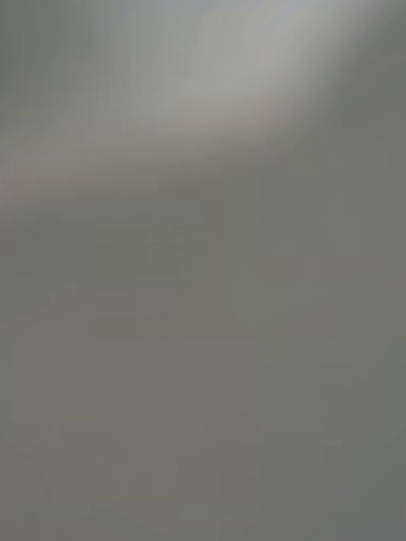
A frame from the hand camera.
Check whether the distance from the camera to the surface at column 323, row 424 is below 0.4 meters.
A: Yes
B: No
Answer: A
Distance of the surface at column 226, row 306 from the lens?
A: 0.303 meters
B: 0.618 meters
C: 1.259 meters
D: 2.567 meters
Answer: A
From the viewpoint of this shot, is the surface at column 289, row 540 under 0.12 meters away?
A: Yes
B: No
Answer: B
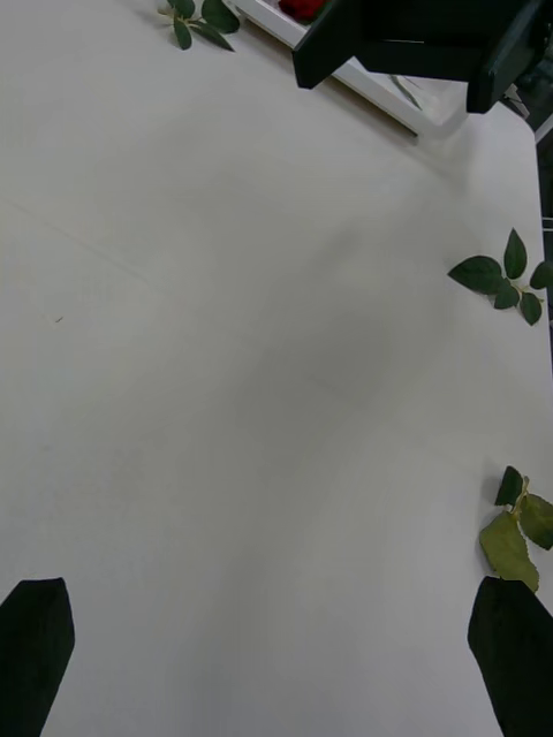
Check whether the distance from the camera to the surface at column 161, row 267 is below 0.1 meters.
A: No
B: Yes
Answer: A
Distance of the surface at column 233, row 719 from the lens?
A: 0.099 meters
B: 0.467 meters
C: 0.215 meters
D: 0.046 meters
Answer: C
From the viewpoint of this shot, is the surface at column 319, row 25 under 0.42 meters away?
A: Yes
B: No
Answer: A
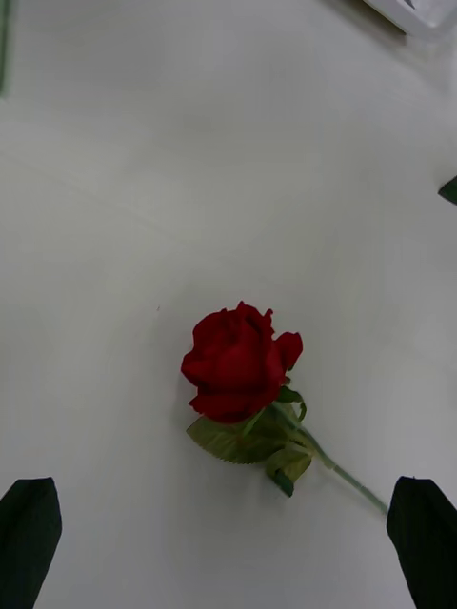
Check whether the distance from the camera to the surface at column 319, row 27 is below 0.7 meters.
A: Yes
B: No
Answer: A
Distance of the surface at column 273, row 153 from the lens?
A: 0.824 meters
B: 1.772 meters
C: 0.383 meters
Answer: C
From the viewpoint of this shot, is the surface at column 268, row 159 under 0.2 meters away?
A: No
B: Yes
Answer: A
